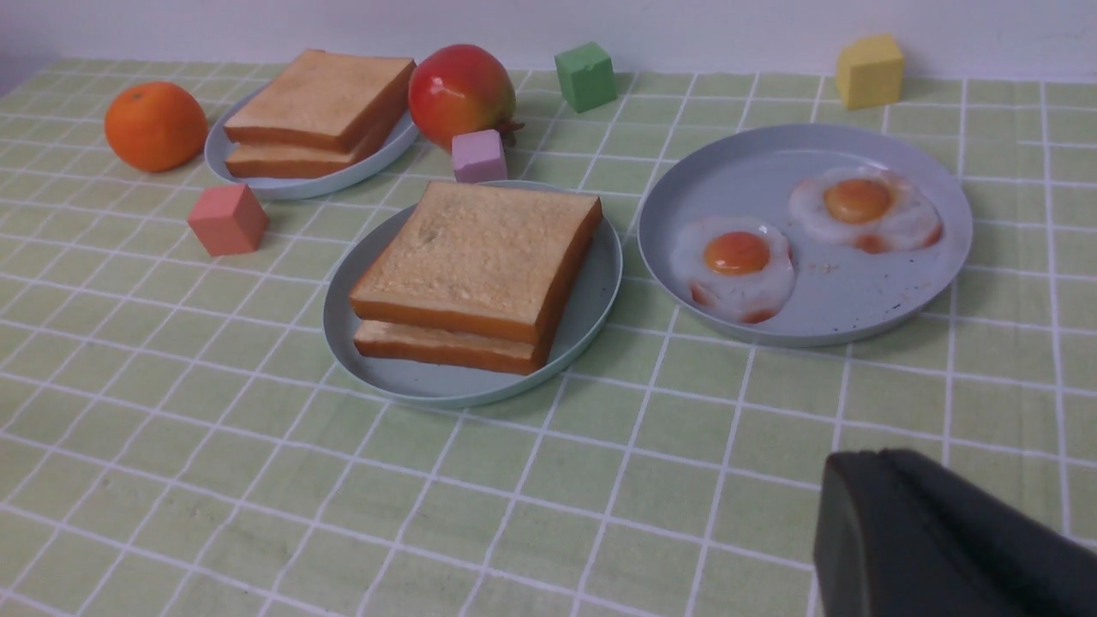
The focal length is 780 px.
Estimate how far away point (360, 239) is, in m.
0.55
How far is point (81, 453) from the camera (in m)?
0.46
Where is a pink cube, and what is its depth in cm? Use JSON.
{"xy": [226, 219], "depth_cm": 54.2}
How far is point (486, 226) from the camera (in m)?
0.47
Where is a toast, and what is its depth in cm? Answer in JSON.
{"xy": [474, 272], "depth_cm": 43.7}
